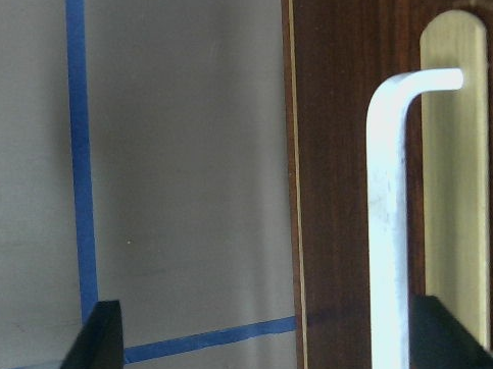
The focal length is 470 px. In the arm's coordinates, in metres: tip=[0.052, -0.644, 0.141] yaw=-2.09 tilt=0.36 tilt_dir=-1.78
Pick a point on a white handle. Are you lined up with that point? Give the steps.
White handle: at (392, 97)
Spot straight below the gripper: (172, 231)
Error right in the image ≈ 0.046 m
Error up in the image ≈ 0.071 m
Image right, in the arm's axes = (cos(yaw), sin(yaw)) = (cos(-2.09), sin(-2.09)) = (-0.496, -0.868)
Image up, in the arm's axes = (-sin(yaw), cos(yaw)) = (0.868, -0.496)
Move = error right × image right + error up × image up = 0.046 × (-0.496, -0.868) + 0.071 × (0.868, -0.496) = (0.039, -0.075) m
Goal = tip + move = (0.052, -0.644) + (0.039, -0.075) = (0.091, -0.719) m
Distance to move = √(0.039² + (-0.075)²) = 0.085 m
Lined up (within 0.02 m)? 0.085 ≥ 0.02, so no
